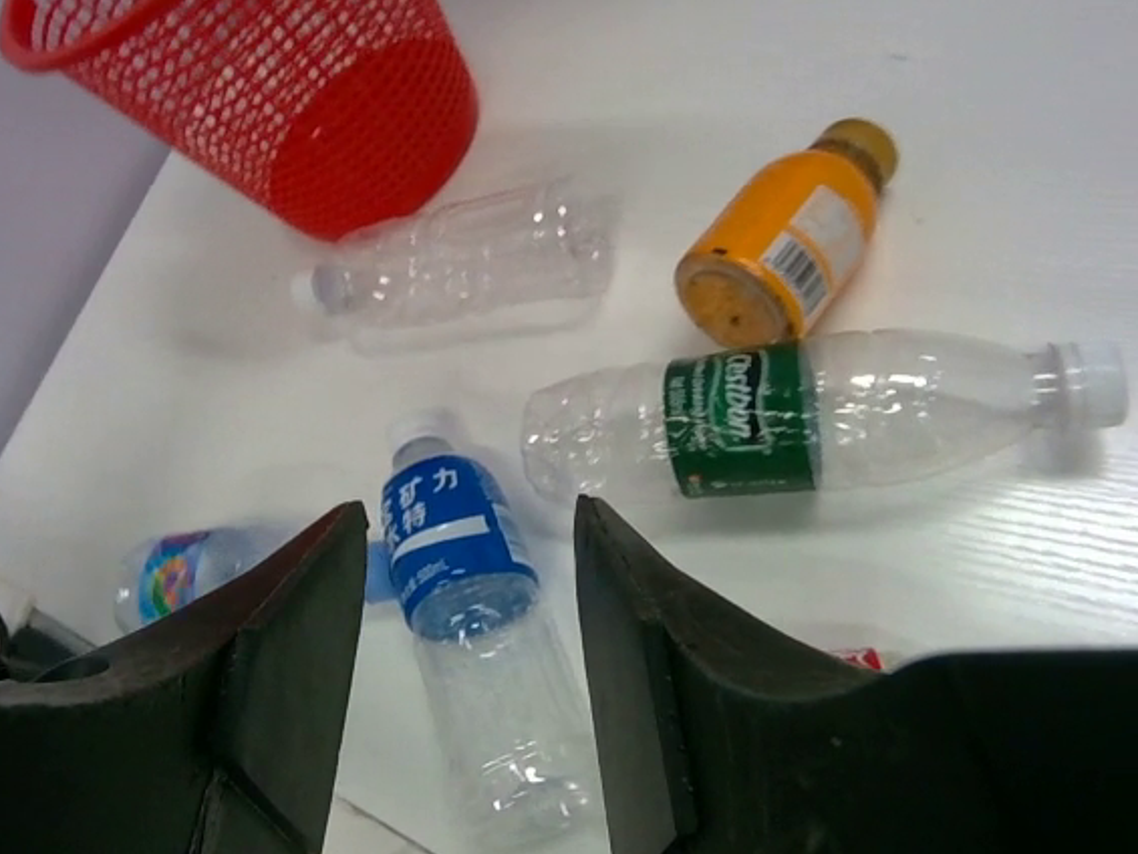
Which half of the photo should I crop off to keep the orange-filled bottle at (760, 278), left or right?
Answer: Left.
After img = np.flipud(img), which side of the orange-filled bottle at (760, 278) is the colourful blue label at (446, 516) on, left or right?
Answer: Left.
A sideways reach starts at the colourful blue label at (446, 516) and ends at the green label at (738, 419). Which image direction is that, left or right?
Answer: Right.
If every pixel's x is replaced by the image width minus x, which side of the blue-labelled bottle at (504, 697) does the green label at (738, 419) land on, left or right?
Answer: Left.
